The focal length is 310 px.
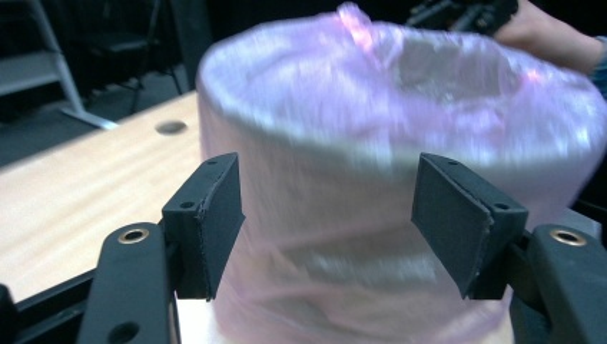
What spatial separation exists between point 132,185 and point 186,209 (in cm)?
37.8

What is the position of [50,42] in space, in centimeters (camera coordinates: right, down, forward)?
(-134.0, -68.9, 163.4)

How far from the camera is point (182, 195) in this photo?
0.257 feet

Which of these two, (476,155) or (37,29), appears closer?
(476,155)

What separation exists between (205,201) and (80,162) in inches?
17.93

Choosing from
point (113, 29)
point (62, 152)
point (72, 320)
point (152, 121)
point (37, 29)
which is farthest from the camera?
point (113, 29)

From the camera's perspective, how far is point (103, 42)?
1736 millimetres

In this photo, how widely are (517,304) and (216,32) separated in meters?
1.692

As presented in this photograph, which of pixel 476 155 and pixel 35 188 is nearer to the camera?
pixel 476 155

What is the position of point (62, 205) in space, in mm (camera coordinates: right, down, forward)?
(-283, 39, 361)

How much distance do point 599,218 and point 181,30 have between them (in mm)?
1601

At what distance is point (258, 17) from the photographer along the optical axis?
4.465 feet

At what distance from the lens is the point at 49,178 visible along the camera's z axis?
1.311 ft

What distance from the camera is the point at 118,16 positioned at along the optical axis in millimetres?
2025

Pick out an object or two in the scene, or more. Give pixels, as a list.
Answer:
- bagged wall (372, 144)

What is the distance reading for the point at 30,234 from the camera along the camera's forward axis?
0.323m

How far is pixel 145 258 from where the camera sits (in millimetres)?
62

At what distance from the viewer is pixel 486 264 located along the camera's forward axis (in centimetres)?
7.4
